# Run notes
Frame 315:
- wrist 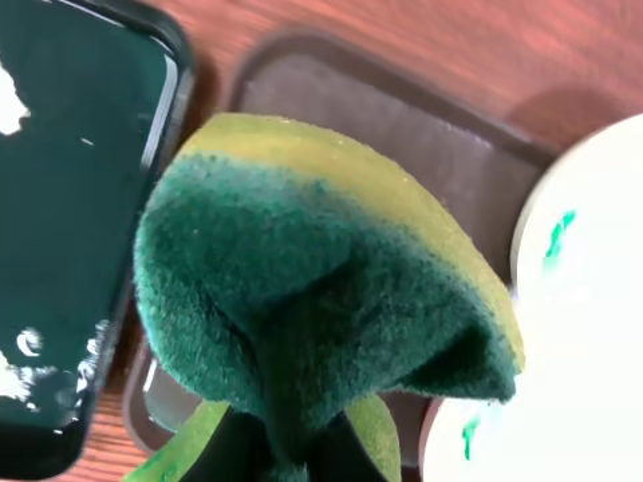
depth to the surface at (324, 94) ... 28.1 cm
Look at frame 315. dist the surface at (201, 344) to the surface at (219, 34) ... 23.3 cm
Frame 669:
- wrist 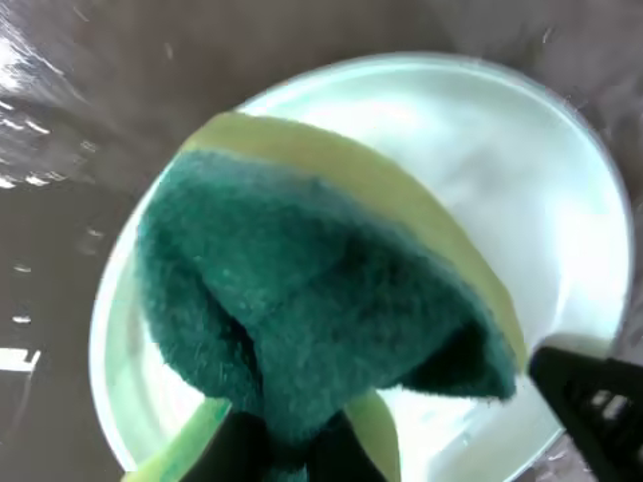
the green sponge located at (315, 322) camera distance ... 6.7 cm
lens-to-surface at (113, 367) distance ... 14.3 cm
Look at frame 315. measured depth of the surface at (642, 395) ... 45.9 cm
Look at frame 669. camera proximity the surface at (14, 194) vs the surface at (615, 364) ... the surface at (14, 194)
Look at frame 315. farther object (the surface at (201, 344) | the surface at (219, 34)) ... the surface at (219, 34)
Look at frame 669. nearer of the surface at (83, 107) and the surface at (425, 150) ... the surface at (83, 107)
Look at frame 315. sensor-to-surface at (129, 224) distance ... 25.7 cm
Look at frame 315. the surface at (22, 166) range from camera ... 23.0 cm
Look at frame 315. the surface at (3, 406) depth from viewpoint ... 25.5 cm
